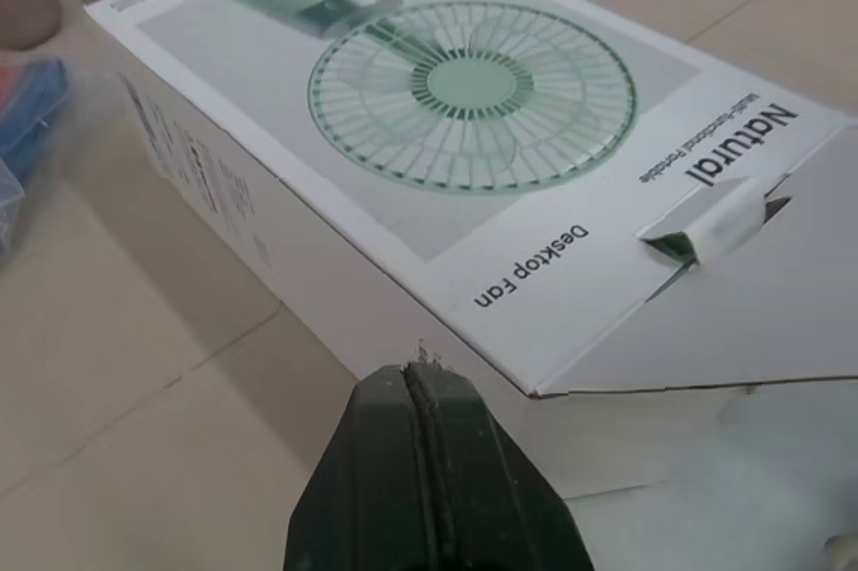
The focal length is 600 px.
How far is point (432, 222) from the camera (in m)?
0.164
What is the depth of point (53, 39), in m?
0.406
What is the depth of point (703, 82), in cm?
19.7
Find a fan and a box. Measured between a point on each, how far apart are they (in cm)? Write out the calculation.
Fan: pixel (447, 97), depth ≈ 19.7 cm
Box: pixel (504, 184), depth ≈ 17.2 cm
Difference in the image plane ≈ 3.9 cm
Depth difference = 19.7 − 17.2 = 2.5 cm
Total distance = √(difference in the image plane² + depth difference²) = √(3.9² + 2.5²) = 4.6 cm
